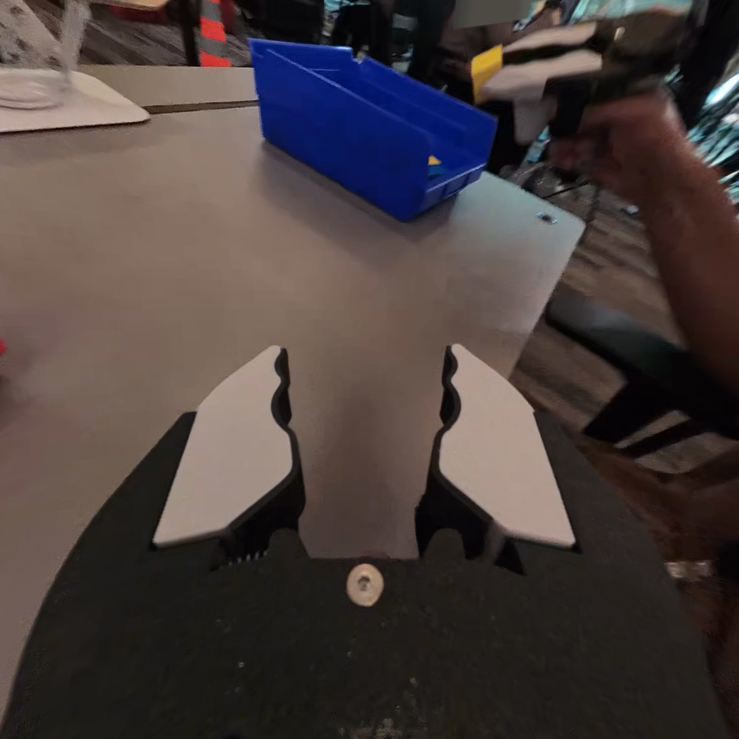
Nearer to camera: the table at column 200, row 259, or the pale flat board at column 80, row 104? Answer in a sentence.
Between the table at column 200, row 259 and the pale flat board at column 80, row 104, the one more in the foreground is the table.
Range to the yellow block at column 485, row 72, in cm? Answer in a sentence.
The depth of the yellow block at column 485, row 72 is 28.3 cm.
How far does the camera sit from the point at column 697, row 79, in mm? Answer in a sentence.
From the lens, the point at column 697, row 79 is about 259 mm away.
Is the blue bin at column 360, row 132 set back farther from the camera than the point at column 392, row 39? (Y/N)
N
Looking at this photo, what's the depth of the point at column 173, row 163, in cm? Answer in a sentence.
The z-distance from the camera to the point at column 173, row 163 is 37.1 cm.
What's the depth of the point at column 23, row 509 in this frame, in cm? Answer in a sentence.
The distance between the lens and the point at column 23, row 509 is 15.1 cm.
